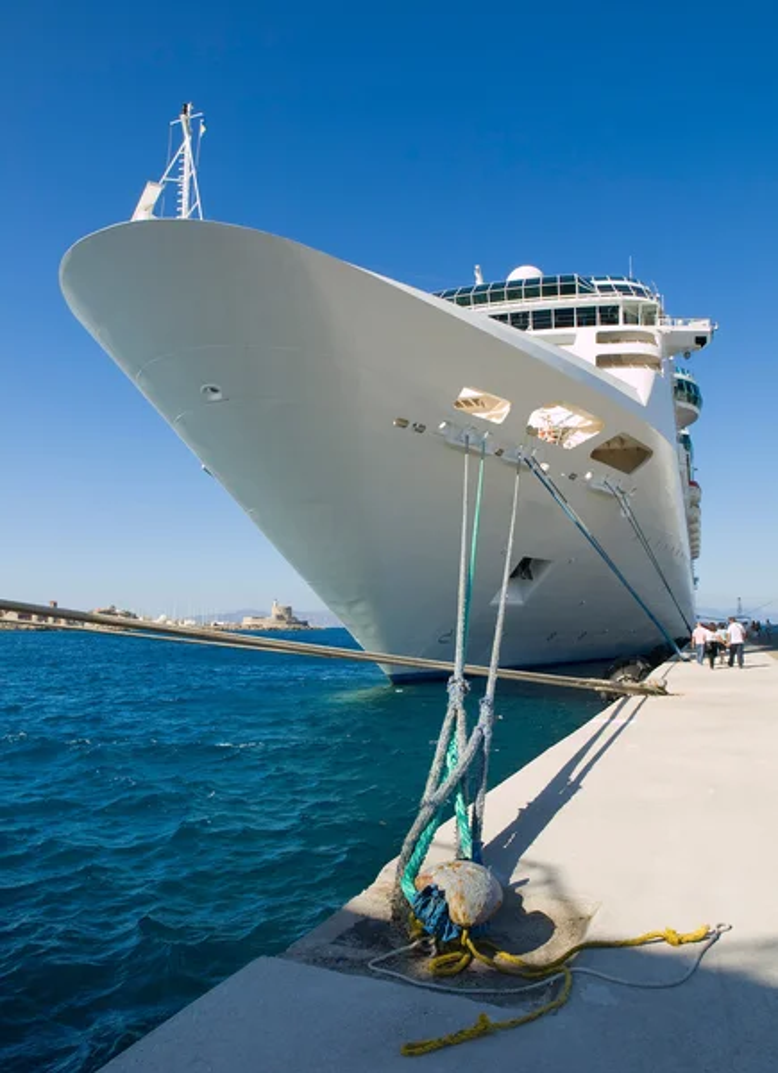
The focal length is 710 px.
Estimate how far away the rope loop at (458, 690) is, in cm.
482.4
